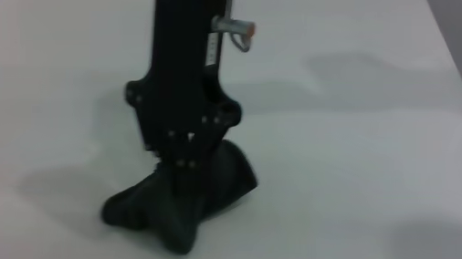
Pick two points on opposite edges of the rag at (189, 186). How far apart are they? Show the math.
Physical span ≈ 9.7 cm
Edges: (145, 229), (233, 144)
Span in the image = √((233 − 145)² + (229 − 144)²) = 122 px
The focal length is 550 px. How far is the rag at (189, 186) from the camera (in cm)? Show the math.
Depth = focal length × physical span / span in the image = 550 × 9.7 / 122 = 43.7 cm
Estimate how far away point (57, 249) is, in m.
0.41
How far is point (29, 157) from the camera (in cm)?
50.3
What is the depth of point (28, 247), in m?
0.42
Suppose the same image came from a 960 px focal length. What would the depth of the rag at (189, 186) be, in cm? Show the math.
Depth = focal length × physical span / span in the image = 960 × 9.7 / 122 = 76.3 cm
